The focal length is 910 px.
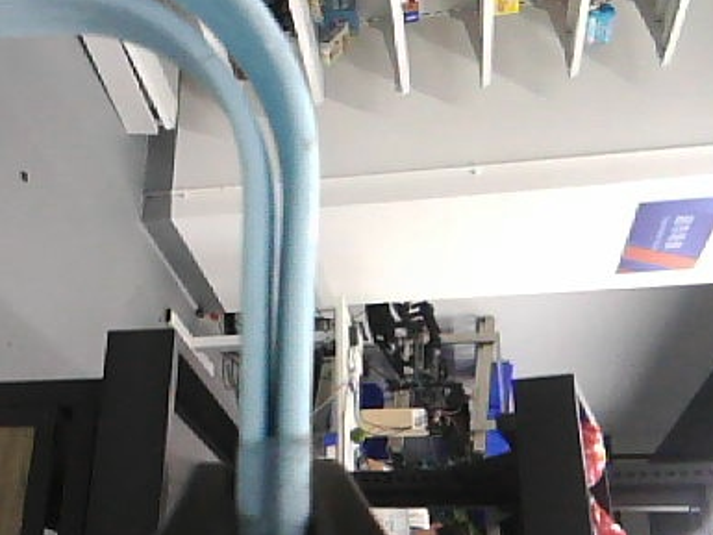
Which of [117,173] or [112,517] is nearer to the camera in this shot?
[112,517]

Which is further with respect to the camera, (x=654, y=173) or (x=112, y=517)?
(x=654, y=173)

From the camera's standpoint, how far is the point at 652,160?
135.06 inches

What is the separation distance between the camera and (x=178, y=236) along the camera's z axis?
146.62 inches

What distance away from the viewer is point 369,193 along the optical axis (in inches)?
138.12

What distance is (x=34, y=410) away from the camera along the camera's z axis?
1310 millimetres

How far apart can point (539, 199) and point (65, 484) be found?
100.52 inches

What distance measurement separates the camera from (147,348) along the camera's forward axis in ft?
4.156

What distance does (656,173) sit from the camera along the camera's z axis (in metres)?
3.411

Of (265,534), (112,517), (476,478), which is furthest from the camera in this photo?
(476,478)

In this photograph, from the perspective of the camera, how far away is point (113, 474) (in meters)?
1.197

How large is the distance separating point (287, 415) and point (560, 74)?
144.05 inches

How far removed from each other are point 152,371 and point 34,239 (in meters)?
1.518

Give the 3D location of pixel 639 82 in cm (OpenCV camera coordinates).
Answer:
(103.8, -68.3, 354.6)

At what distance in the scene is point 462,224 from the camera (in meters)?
3.670

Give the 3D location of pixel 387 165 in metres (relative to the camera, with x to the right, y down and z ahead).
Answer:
(0.117, -0.389, 3.537)

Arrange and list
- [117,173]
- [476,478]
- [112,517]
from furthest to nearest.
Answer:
1. [117,173]
2. [476,478]
3. [112,517]

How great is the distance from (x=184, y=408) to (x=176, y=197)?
7.679 ft

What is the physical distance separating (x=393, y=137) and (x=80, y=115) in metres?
1.199

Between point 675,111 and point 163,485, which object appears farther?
point 675,111

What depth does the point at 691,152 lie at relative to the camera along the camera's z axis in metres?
3.425

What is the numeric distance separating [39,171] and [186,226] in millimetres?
1015

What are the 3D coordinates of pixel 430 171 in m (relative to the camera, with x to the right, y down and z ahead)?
(0.276, -0.363, 3.512)
